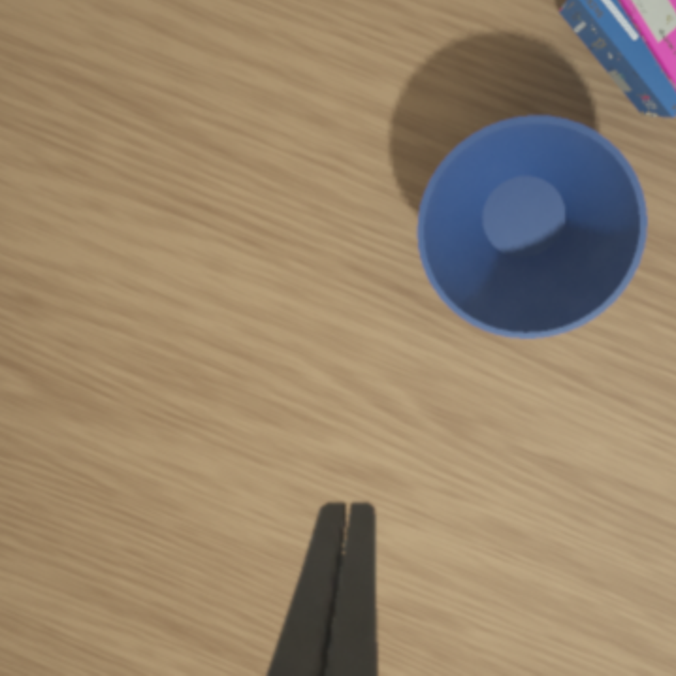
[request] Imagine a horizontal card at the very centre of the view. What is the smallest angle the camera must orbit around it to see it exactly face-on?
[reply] 25 degrees
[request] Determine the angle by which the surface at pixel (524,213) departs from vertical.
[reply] 90 degrees
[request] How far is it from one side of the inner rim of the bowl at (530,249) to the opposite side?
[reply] 10 centimeters
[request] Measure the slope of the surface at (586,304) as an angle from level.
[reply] 65 degrees
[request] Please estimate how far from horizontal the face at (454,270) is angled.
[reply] 59 degrees
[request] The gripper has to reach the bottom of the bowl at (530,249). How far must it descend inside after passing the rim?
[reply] 4 centimeters
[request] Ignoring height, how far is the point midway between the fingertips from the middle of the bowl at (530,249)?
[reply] 4 centimeters
